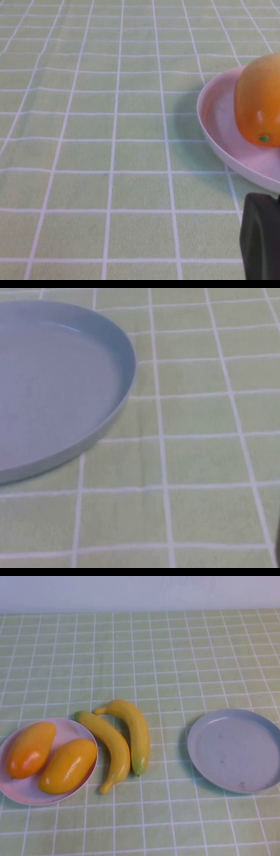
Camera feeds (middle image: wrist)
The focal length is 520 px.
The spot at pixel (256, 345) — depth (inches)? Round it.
roughly 16 in

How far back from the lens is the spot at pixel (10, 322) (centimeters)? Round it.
roughly 43 cm

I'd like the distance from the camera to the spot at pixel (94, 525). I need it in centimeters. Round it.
roughly 29 cm

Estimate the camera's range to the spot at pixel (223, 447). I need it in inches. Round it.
roughly 13 in

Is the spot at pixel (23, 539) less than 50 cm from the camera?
yes

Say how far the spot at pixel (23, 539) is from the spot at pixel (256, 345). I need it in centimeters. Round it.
roughly 23 cm

